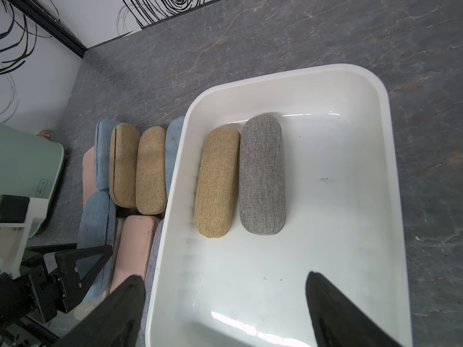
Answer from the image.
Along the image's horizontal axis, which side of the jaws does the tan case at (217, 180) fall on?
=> left
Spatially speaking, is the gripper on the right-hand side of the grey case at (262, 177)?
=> Nope.
